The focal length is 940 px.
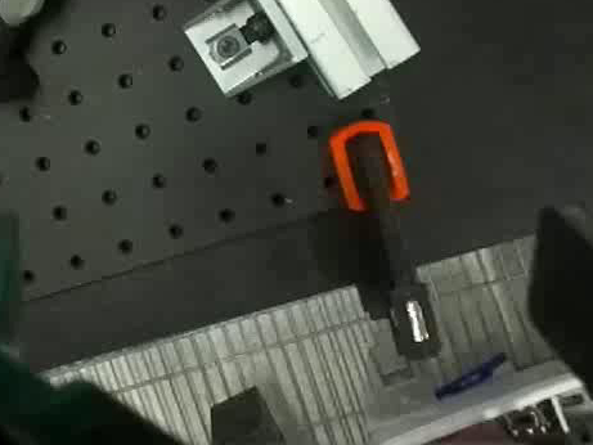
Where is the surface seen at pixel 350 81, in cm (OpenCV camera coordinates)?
(2.2, -6.1, 41.6)

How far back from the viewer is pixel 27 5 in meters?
0.398

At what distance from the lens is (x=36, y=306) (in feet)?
1.518

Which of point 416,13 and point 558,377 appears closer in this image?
point 416,13

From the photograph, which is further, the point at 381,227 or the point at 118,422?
the point at 381,227

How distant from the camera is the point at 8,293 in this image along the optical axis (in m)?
0.131

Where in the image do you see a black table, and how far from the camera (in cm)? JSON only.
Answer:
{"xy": [524, 31], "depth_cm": 46.2}

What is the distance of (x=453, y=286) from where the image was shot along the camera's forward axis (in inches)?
47.73

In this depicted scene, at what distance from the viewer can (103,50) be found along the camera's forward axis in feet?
1.447

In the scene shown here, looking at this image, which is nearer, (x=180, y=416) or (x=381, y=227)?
(x=381, y=227)

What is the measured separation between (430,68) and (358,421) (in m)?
0.797

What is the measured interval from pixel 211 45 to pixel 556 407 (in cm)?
72.0

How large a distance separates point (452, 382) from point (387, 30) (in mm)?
800

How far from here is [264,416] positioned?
1120mm

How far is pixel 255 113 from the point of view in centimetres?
45.1

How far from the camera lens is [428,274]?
47.58 inches

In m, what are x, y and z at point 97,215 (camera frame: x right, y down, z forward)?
(-0.096, -0.003, 0.452)

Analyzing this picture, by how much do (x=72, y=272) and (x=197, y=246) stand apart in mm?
63
